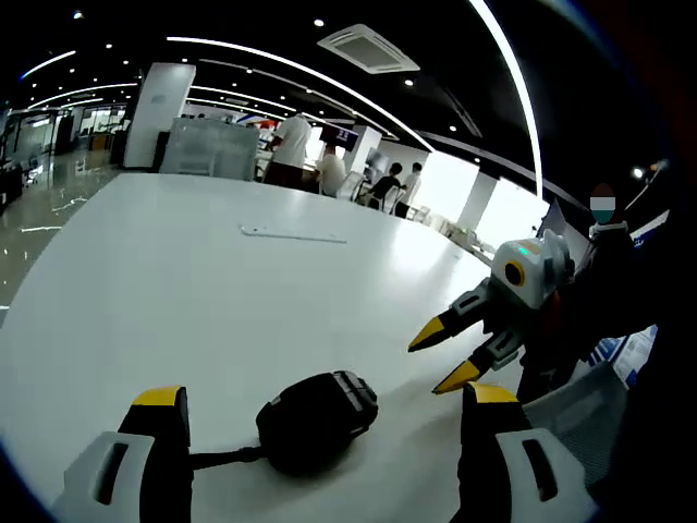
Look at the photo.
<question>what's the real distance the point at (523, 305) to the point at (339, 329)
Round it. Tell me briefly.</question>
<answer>The point at (523, 305) and the point at (339, 329) are 24 centimetres apart.</answer>
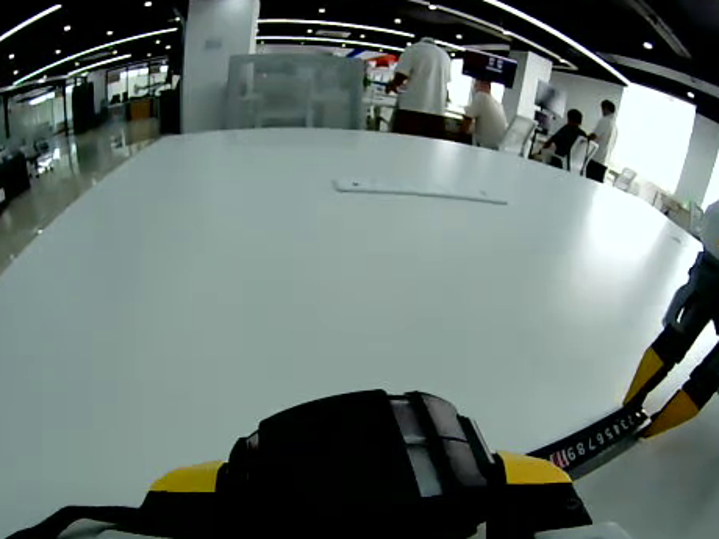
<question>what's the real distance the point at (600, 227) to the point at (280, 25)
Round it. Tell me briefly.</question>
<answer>The point at (600, 227) and the point at (280, 25) are 672 centimetres apart.</answer>
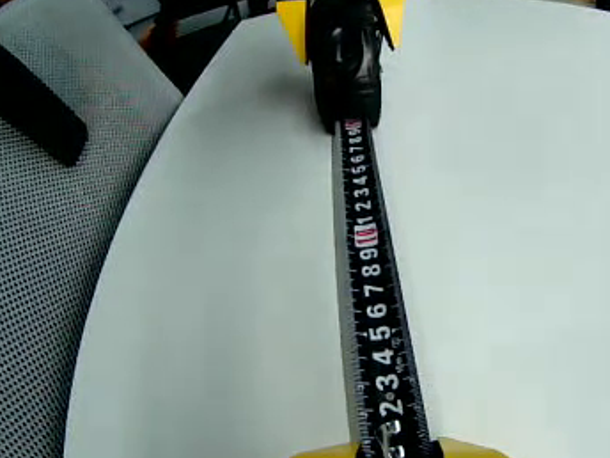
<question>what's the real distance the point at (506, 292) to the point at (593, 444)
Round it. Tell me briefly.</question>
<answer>The point at (506, 292) and the point at (593, 444) are 8 centimetres apart.</answer>
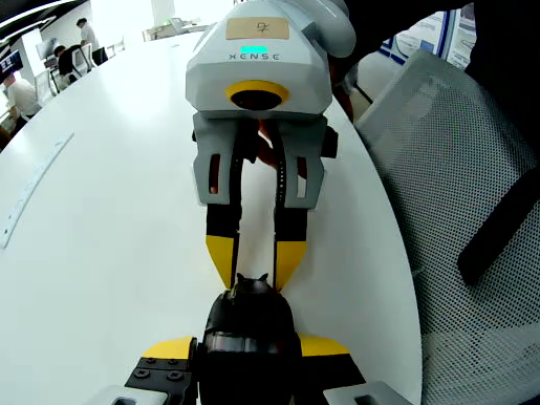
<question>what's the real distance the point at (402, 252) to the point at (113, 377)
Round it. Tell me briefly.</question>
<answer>The point at (402, 252) and the point at (113, 377) are 31 centimetres apart.</answer>
